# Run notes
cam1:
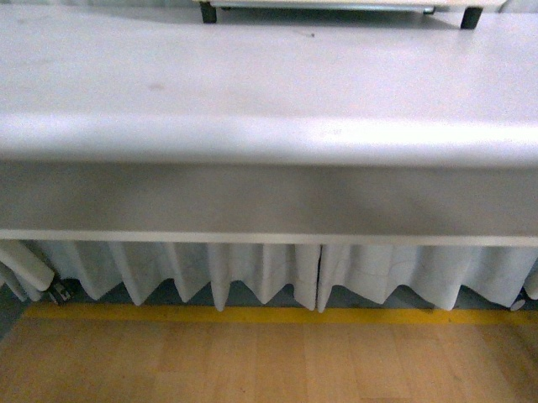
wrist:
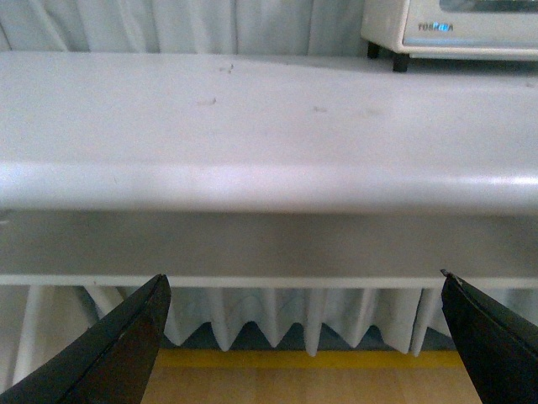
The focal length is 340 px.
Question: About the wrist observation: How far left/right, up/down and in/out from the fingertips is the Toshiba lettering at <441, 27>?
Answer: right 0.195m; up 0.057m; forward 0.369m

